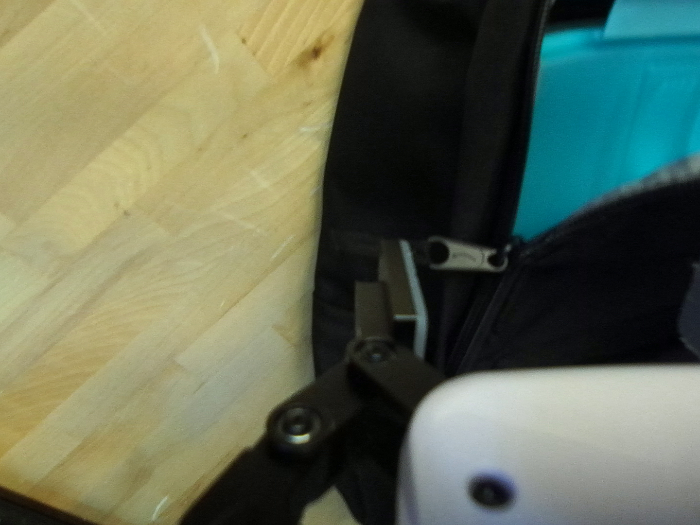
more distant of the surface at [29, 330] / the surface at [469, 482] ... the surface at [29, 330]
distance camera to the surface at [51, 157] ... 24.0 cm
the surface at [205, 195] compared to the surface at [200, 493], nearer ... the surface at [205, 195]
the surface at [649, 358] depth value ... 27.3 cm
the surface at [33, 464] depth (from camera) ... 30.5 cm
